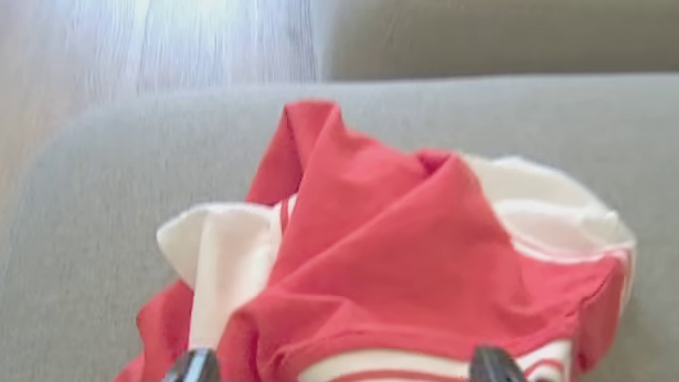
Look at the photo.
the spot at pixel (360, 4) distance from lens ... 62.3 cm
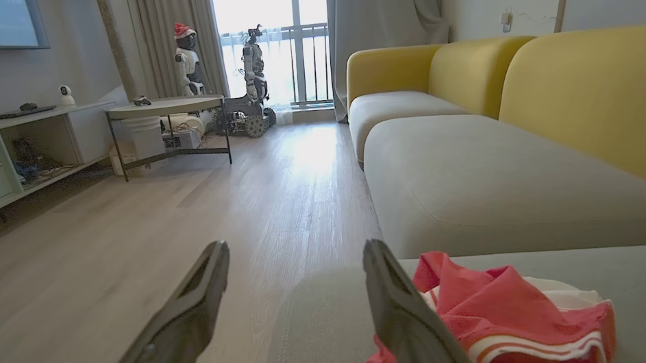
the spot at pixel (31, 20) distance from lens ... 199.7 cm
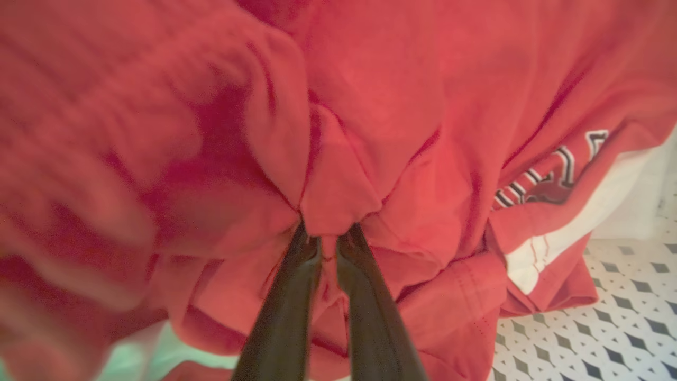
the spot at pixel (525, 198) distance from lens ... 14.6 cm
